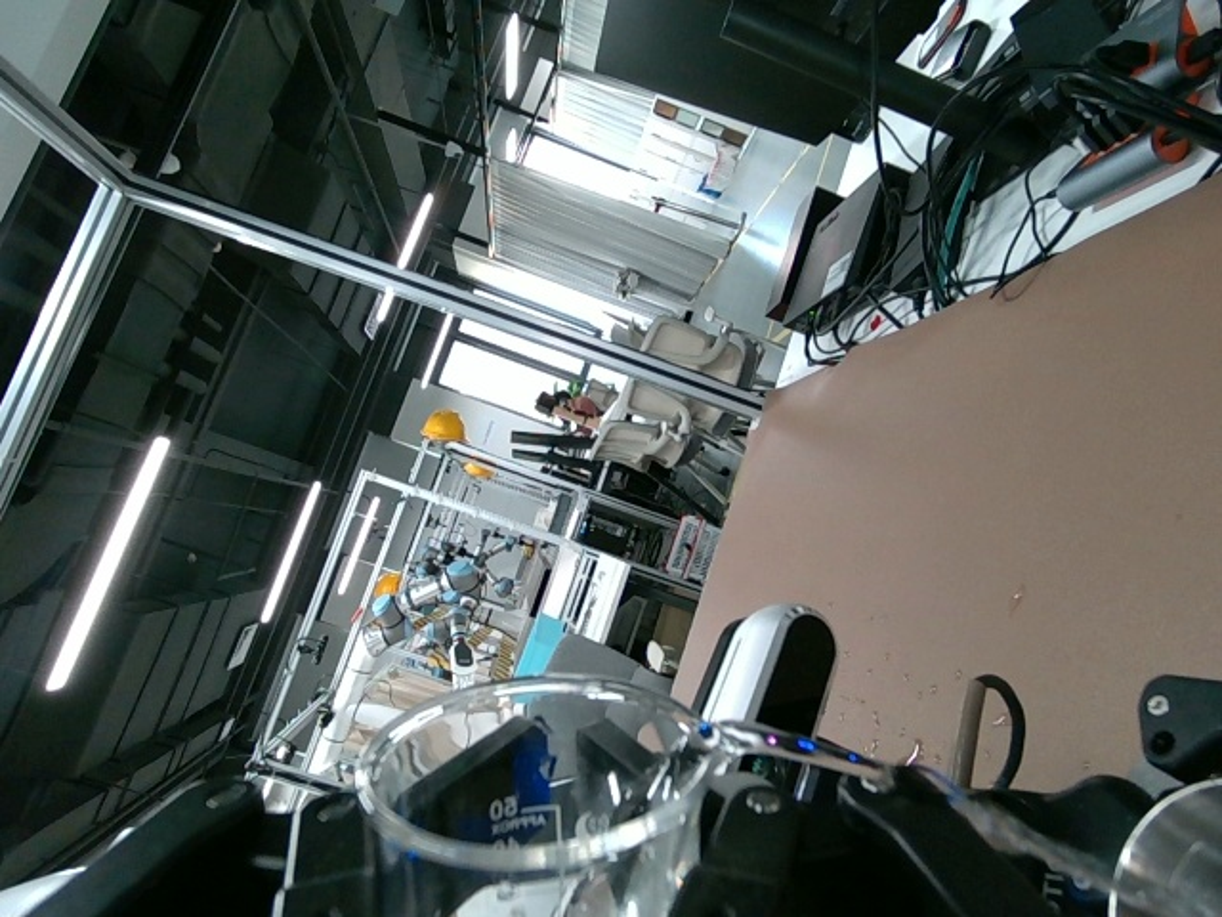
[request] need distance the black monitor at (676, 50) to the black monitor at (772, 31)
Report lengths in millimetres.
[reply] around 187 mm
